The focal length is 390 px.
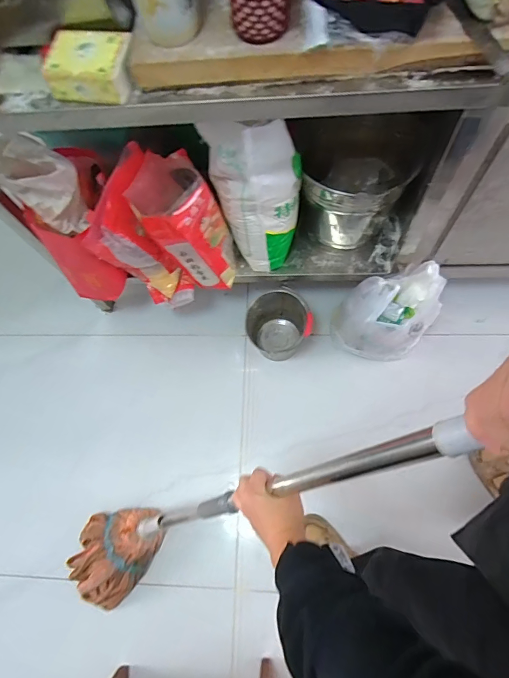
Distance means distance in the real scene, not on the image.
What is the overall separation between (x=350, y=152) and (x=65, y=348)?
114.5 centimetres

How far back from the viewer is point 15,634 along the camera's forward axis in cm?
108.3

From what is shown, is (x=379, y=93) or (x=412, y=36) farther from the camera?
(x=379, y=93)

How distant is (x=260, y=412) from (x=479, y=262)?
795 mm

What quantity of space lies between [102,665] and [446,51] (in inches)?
61.86

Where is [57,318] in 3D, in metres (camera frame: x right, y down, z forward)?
(-0.714, -0.073, 1.407)

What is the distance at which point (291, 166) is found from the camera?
2.768 feet

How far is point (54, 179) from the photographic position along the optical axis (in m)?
0.808

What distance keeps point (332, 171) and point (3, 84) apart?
681mm

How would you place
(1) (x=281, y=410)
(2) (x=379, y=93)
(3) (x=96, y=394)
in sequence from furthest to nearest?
(3) (x=96, y=394)
(1) (x=281, y=410)
(2) (x=379, y=93)

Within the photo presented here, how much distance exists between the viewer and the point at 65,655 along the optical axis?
108.0 cm

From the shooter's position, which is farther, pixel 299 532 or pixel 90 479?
pixel 90 479

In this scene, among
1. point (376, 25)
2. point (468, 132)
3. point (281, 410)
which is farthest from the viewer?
point (281, 410)

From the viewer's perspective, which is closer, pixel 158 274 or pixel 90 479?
pixel 158 274

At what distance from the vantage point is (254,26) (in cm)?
55.9

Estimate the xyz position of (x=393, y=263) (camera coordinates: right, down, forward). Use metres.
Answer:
(0.397, -0.214, 1.102)

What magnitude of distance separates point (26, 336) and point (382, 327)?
47.96 inches

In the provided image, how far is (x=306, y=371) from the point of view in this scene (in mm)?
1298

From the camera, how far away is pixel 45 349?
140.0 cm

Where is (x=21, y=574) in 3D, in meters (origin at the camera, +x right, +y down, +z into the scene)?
(-0.681, 0.691, 1.134)

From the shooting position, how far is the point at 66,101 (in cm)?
63.2

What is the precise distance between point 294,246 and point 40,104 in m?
0.704

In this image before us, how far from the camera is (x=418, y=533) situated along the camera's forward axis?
109.7 centimetres
